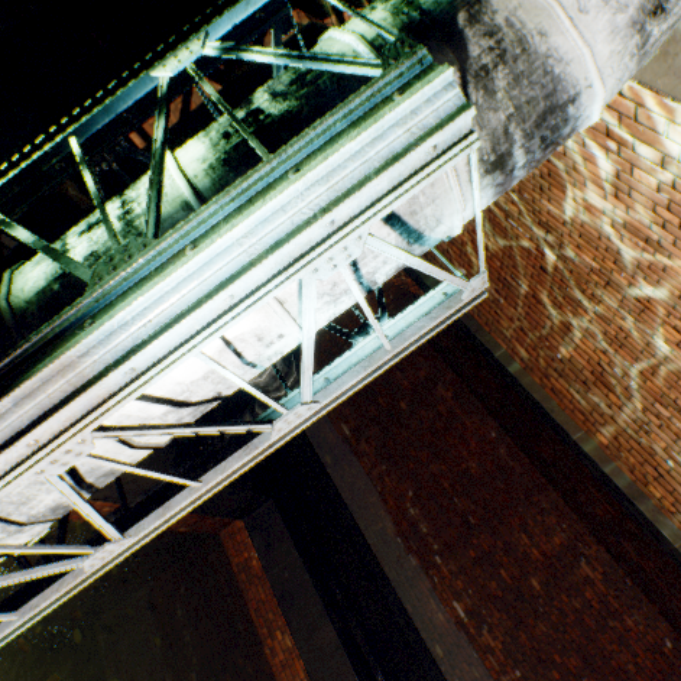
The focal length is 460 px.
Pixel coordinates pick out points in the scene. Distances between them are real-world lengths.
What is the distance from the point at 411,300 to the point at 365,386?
2.45 meters

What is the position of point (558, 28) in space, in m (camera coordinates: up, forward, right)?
(0.66, 0.97, 0.46)

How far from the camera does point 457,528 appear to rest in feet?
32.2

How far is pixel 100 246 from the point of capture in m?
1.01

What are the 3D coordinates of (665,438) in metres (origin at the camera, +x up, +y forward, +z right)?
(-0.84, 4.25, 2.83)

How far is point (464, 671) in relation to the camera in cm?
890

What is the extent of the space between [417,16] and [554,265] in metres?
3.58

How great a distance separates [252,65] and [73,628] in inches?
387

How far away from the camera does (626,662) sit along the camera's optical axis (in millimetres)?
8320

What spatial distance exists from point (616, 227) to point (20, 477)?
3374 mm

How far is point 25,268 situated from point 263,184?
2.31 feet

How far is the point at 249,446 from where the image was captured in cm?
134

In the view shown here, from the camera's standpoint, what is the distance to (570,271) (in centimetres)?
398

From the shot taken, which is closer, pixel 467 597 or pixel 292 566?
pixel 292 566

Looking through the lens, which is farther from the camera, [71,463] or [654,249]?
[654,249]

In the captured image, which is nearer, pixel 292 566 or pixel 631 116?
pixel 631 116

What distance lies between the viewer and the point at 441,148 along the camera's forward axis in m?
0.84

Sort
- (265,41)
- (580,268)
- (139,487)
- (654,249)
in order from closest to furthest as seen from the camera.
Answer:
(654,249) < (580,268) < (265,41) < (139,487)

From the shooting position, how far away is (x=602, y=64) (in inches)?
40.9

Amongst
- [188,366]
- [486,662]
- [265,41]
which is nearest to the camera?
[188,366]

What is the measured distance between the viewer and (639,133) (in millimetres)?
2149

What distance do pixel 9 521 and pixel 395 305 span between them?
987 centimetres

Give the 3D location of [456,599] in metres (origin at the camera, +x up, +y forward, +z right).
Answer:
(-4.98, 9.36, 2.21)
